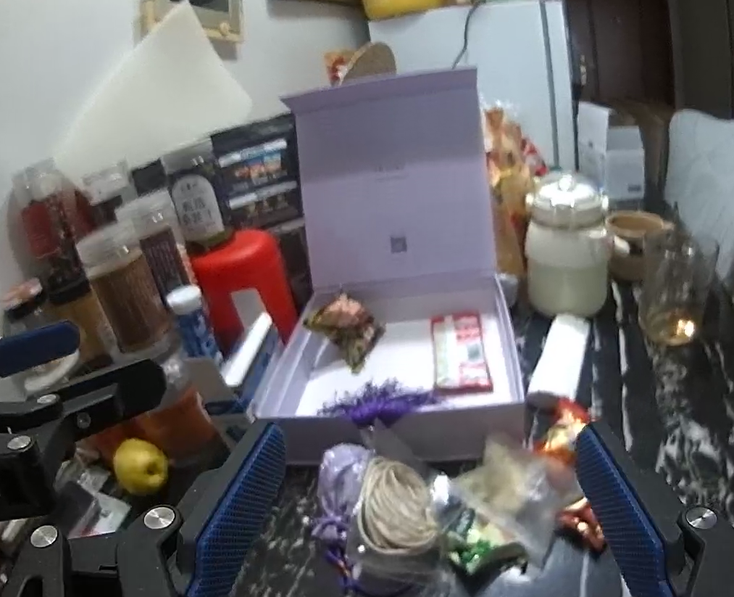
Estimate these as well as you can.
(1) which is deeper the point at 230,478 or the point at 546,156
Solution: point at 546,156
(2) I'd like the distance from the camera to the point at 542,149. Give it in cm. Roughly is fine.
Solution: 104
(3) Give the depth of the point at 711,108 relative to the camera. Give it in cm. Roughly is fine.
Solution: 235
